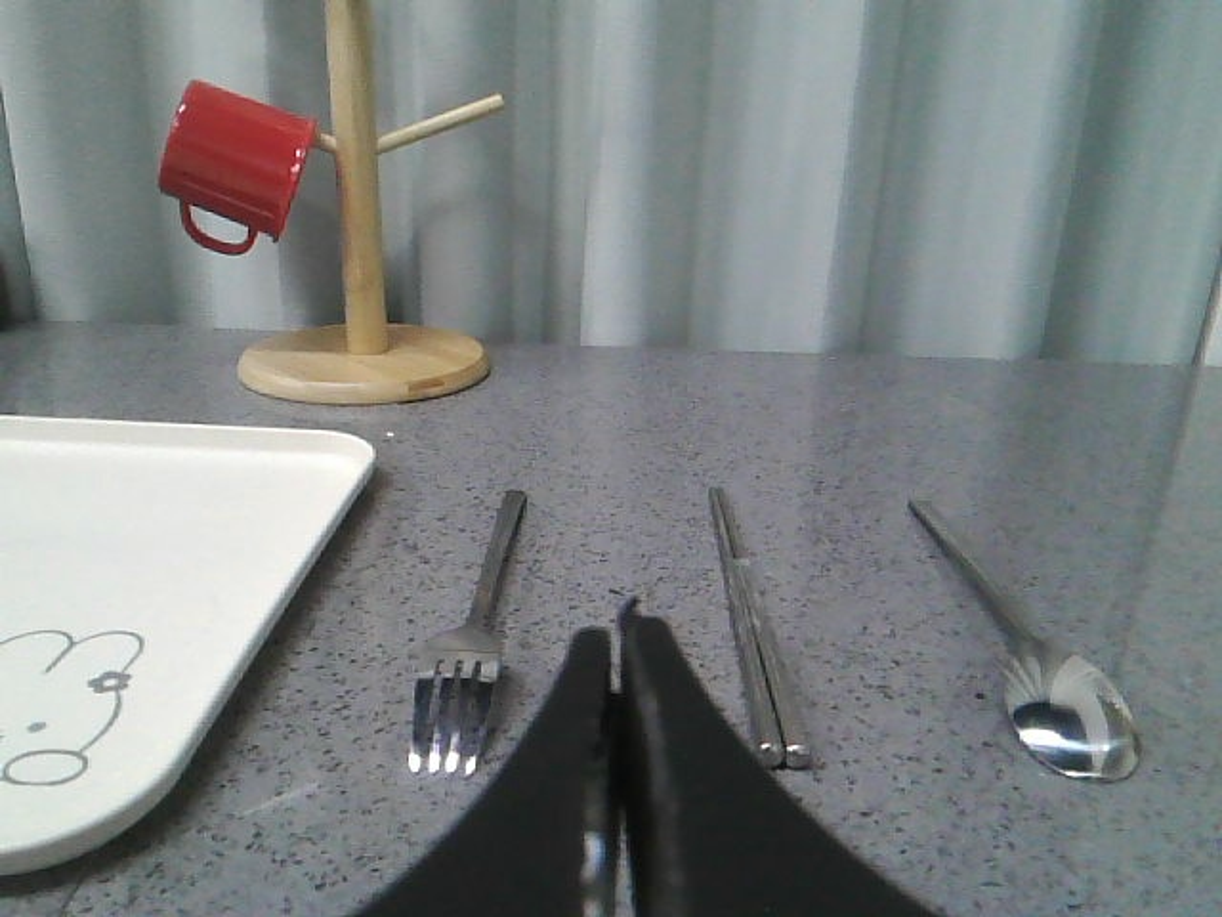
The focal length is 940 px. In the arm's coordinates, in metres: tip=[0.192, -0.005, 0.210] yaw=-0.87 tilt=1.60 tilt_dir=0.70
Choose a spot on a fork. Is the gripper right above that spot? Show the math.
Fork: pixel (478, 631)
Going straight down, the gripper lands: below the image
Offset right in the image ≈ -0.047 m
Offset up in the image ≈ 0.173 m
Image right, in the arm's axes = (cos(yaw), sin(yaw)) = (cos(-0.87), sin(-0.87)) = (0.645, -0.764)
Image up, in the arm's axes = (-sin(yaw), cos(yaw)) = (0.764, 0.645)
Move = offset right * image right + offset up * image up = -0.047 * (0.645, -0.764) + 0.173 * (0.764, 0.645) = (0.102, 0.147) m
Target = tip + move = (0.192, -0.005) + (0.102, 0.147) = (0.294, 0.142) m
Length of the move = sqrt(0.102^2 + 0.147^2) = 0.179 m
Lined up (within 0.02 m)? 0.179 >= 0.02, so no
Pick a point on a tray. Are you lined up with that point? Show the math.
Tray: pixel (172, 516)
Going straight down, the gripper lands: below the image
Offset right in the image ≈ -0.182 m
Offset up in the image ≈ 0.253 m
Image right, in the arm's axes = (cos(yaw), sin(yaw)) = (cos(-0.87), sin(-0.87)) = (0.645, -0.764)
Image up, in the arm's axes = (-sin(yaw), cos(yaw)) = (0.764, 0.645)
Move = offset right * image right + offset up * image up = -0.182 * (0.645, -0.764) + 0.253 * (0.764, 0.645) = (0.076, 0.302) m
Target = tip + move = (0.192, -0.005) + (0.076, 0.302) = (0.268, 0.297) m
Length of the move = sqrt(0.076^2 + 0.302^2) = 0.311 m
Lined up (within 0.02 m)? 0.311 >= 0.02, so no
